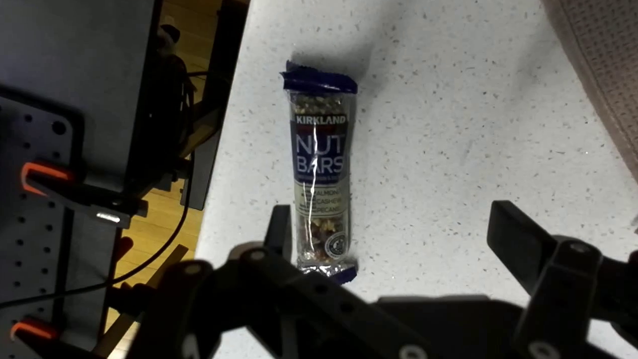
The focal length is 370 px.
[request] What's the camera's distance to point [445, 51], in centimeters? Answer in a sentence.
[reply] Looking through the camera, point [445, 51] is about 22.3 cm away.
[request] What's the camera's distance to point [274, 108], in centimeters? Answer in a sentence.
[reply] Looking through the camera, point [274, 108] is about 23.8 cm away.
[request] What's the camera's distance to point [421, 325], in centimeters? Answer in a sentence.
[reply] Looking through the camera, point [421, 325] is about 8.5 cm away.
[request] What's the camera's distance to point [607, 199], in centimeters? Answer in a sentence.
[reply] Looking through the camera, point [607, 199] is about 25.6 cm away.
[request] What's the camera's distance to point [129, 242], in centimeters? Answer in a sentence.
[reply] Looking through the camera, point [129, 242] is about 55.7 cm away.
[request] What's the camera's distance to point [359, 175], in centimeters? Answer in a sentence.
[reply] Looking through the camera, point [359, 175] is about 25.4 cm away.
